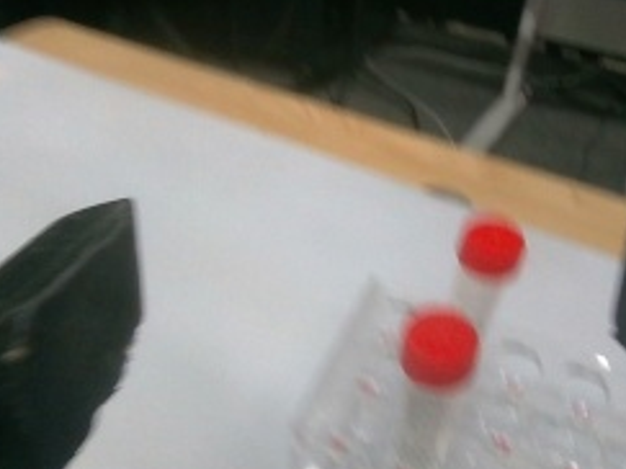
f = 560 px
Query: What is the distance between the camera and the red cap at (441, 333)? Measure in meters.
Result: approximately 0.152 meters
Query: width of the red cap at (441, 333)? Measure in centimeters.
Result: approximately 2.0 centimeters
